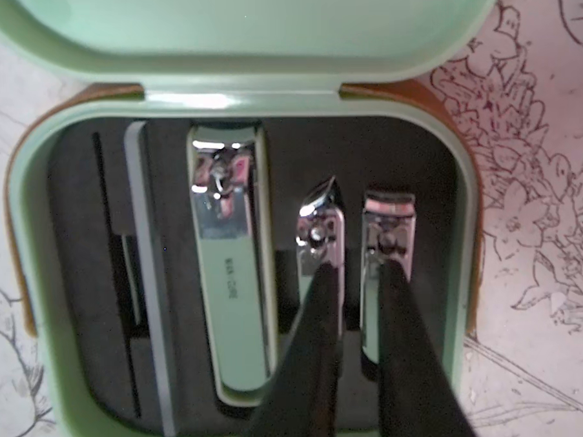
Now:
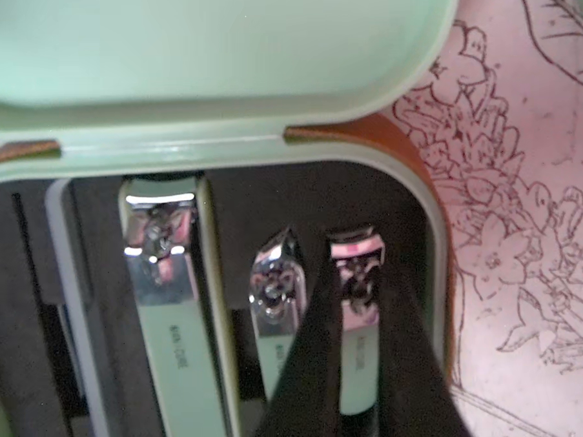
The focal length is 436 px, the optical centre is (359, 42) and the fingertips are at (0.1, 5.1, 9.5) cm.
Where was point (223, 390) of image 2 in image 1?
[265, 322]
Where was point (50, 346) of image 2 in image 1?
[116, 273]
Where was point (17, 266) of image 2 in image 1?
[92, 198]
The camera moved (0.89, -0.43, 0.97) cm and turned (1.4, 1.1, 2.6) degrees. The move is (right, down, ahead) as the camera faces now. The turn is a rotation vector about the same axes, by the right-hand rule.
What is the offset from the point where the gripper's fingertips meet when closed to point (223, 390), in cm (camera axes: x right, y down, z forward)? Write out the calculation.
Match in image 1: (265, 322)
Lens distortion: small
Without the rotation = (265, 322) rotated by (-1.4, -1.1, -2.6) degrees = (268, 343)
Shift in y = 343 - 390 = -47 px
Pixels from centre = 343 - 42 = 301 px
Depth = (focal length × move down - pixels from centre × move ahead) / shift = (436 × (-0.43) - 301 × 0.97) / (-47) = (-187.48 - 291.97) / (-47) = -479.45 / (-47) = 10.2 cm
Right of the camera ≈ -3.2 cm
Down from the camera ≈ 7.6 cm
Offset = (right, down, depth) - fingertips = (-3.2, 7.6, 10.2) - (0.1, 5.1, 9.5) = (-3.3, 2.5, 0.7) cm
Between the fingers? no
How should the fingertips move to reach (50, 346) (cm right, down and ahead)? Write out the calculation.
Match in image 1: (116, 273)
Lens distortion: small
Without the rotation = (116, 273) rotated by (-1.4, -1.1, -2.6) degrees = (113, 301)
Shift in x = 113 - 50 = 63 px
Pixels from centre = 113 - 359 = -246 px
Depth = (focal length × move right - pixels from centre × move ahead) / shift = (436 × 0.89 - (-246) × 0.97) / 63 = (388.04 - (-238.62)) / 63 = 626.66 / 63 = 9.9 cm
Right of the camera ≈ -7.1 cm
Down from the camera ≈ 6.5 cm
Offset = (right, down, depth) - fingertips = (-7.1, 6.5, 9.9) - (0.1, 5.1, 9.5) = (-7.2, 1.4, 0.4) cm
Between the fingers? no
